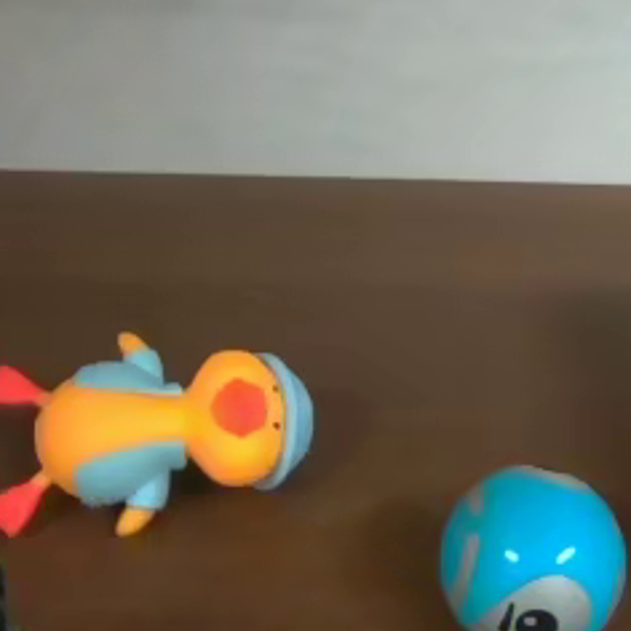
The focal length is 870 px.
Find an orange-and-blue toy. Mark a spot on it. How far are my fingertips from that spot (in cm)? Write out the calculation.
Where the fingertips would meet: pixel (431, 600), depth ~ 9.5 cm
Orange-and-blue toy: pixel (124, 423), depth ~ 31.2 cm
Forward = object depth - fingertip depth = 31.2 - 9.5 = 21.7 cm
Right of the fingertips ~ -11.3 cm
Down from the fingertips ~ 1.3 cm
Distance = sqrt(forward**2 + right**2 + down**2) = sqrt(21.7**2 + (-11.3)**2 + 1.3**2) = 24.5 cm
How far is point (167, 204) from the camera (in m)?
0.576
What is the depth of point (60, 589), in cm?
30.2
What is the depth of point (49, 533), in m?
0.325
